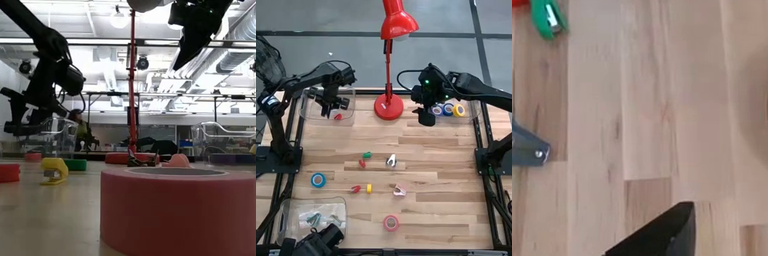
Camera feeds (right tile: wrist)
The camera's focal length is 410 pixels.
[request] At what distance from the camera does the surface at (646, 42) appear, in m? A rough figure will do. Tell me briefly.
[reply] Along the camera's viewing axis, the surface at (646, 42) is 0.37 metres out.
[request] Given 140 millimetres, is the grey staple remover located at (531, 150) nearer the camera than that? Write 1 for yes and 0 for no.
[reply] 0
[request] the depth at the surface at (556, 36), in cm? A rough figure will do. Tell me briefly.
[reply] Along the camera's viewing axis, the surface at (556, 36) is 38 centimetres out.
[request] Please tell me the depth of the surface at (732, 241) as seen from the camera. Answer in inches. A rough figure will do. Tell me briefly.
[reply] From where the picture was taken, the surface at (732, 241) is about 12 inches away.
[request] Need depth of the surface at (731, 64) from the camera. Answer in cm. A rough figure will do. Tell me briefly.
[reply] The distance from the camera to the surface at (731, 64) is 36 centimetres.
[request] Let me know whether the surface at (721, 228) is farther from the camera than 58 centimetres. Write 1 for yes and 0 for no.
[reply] 0
